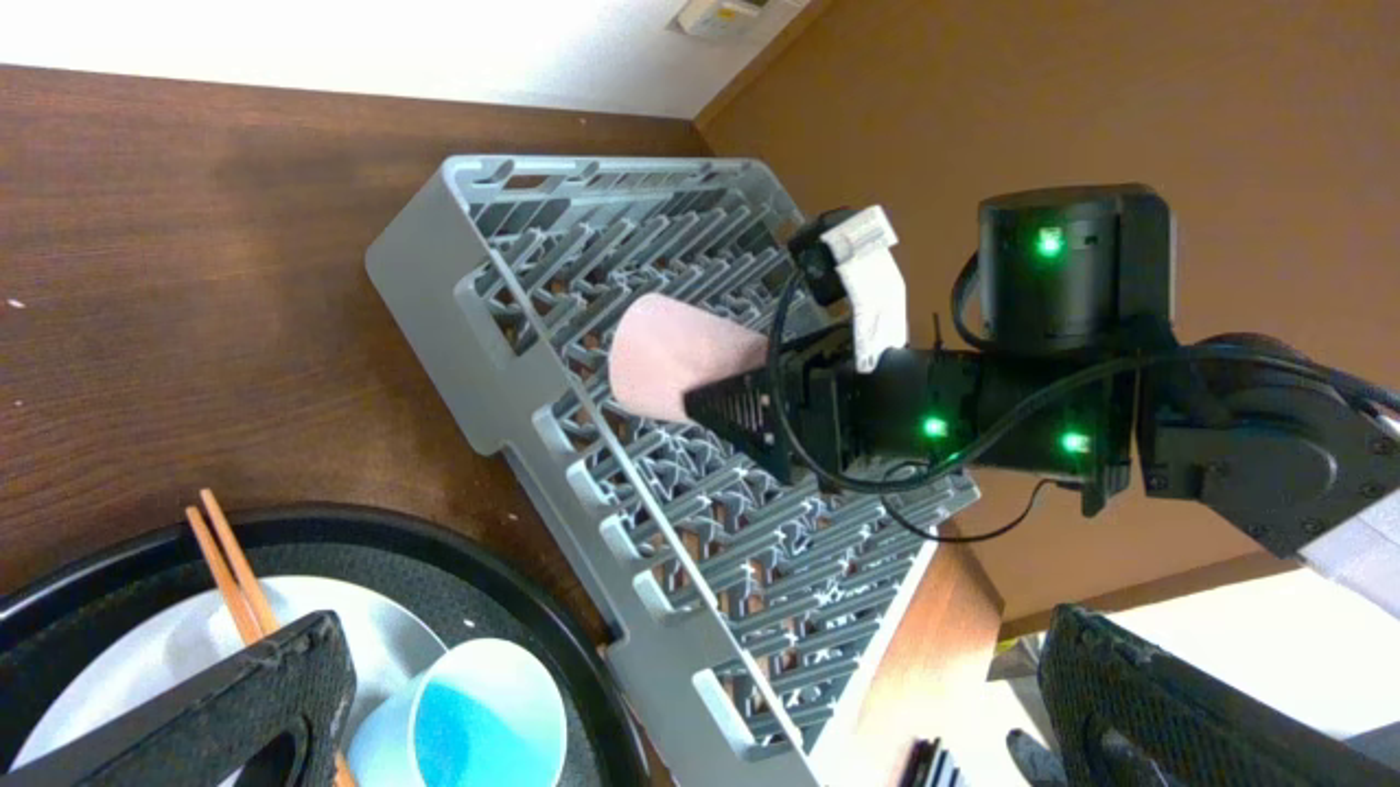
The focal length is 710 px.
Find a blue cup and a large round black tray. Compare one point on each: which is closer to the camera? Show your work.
Blue cup: pixel (464, 731), depth: about 35.5 cm
Large round black tray: pixel (372, 547), depth: about 39.5 cm
Compare the depths: 35.5 < 39.5
Closer to the camera: blue cup
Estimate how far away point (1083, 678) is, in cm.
8.6
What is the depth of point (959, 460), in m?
0.33
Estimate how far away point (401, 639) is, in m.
0.37
